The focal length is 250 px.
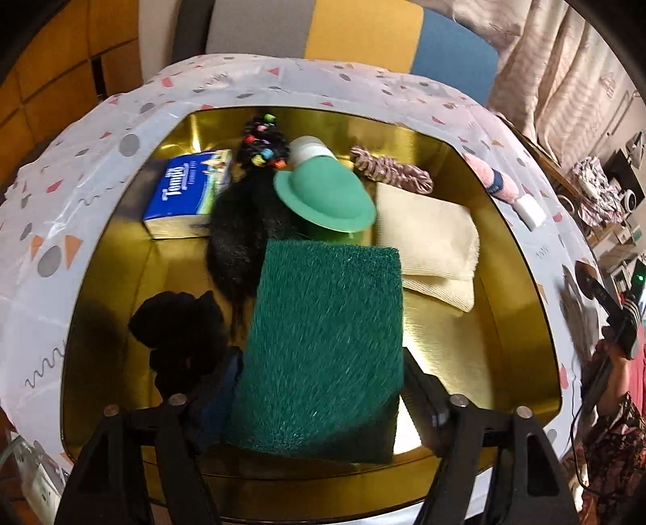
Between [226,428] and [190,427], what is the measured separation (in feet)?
0.071

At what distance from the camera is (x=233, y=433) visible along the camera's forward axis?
0.080m

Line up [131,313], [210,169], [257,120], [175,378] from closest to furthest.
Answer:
1. [175,378]
2. [131,313]
3. [210,169]
4. [257,120]

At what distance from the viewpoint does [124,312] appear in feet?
0.386

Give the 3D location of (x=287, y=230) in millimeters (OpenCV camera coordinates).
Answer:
(-18, -31, 144)

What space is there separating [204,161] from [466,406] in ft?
0.705

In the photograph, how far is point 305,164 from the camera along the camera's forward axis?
0.510 ft

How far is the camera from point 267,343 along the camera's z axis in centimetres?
9.7

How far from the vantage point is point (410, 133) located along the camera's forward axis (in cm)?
21.2

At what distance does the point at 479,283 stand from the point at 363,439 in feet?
0.570

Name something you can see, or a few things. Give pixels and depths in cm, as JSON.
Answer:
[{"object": "gold tin box", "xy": [521, 323], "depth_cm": 13.9}, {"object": "pink scrunchie", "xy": [392, 172], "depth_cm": 20.9}, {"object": "blue tissue pack", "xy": [190, 192], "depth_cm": 14.6}, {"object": "green hat-shaped sponge", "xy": [323, 194], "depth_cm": 14.9}, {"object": "cream cloth", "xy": [428, 246], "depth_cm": 15.7}, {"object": "pink towel", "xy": [497, 184], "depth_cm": 27.3}]

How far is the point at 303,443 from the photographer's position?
78 mm

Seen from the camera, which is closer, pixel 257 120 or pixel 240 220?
pixel 240 220

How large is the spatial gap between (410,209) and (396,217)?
0.065 ft

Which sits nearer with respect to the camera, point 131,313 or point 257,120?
point 131,313

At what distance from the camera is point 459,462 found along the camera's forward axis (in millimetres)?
44

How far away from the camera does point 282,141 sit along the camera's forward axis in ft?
0.559

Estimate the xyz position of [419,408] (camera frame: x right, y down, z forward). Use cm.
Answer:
(3.7, 4.6, 7.6)
